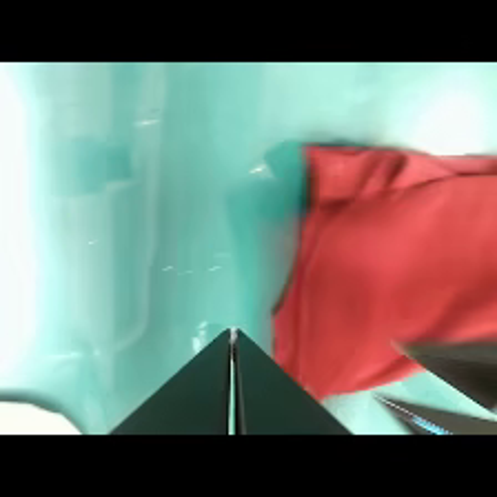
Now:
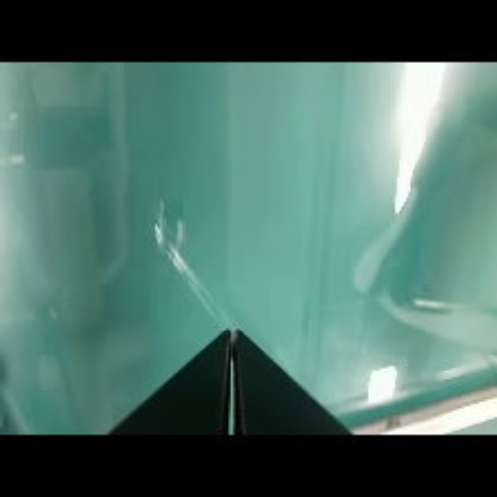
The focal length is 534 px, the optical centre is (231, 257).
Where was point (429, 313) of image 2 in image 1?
out of view
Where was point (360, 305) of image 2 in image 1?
out of view
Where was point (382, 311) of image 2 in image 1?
out of view
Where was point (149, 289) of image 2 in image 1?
out of view
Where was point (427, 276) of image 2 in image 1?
out of view
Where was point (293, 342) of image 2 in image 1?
out of view
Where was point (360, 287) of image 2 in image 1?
out of view
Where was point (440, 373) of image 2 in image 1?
out of view
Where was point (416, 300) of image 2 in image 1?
out of view
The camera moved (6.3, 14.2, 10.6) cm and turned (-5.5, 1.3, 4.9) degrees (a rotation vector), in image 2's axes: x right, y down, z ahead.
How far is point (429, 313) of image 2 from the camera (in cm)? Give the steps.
Same point in image 1: out of view, so can't triangulate
Depth ≈ 44.9 cm
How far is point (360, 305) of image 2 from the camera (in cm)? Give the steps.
Same point in image 1: out of view, so can't triangulate
Depth ≈ 42.1 cm
